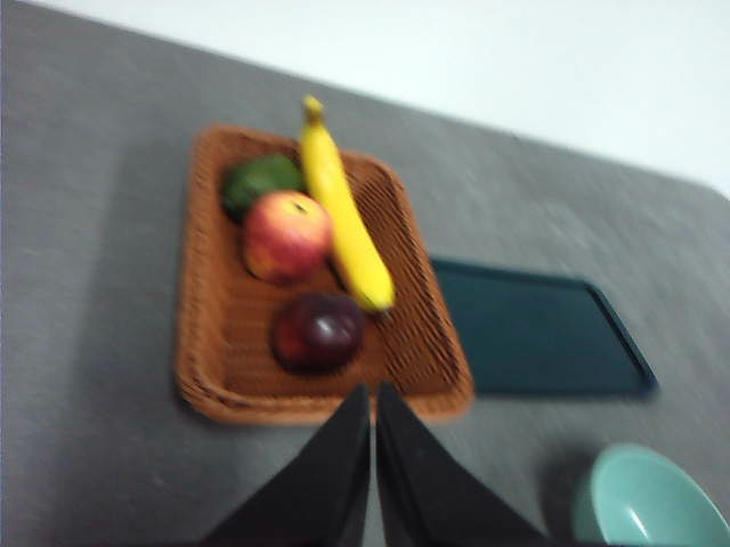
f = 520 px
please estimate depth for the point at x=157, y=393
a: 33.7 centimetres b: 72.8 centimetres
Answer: a
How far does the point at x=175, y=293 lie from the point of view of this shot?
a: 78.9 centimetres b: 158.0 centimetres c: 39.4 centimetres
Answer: c
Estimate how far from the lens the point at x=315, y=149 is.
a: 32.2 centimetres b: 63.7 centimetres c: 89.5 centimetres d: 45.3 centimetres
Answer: d
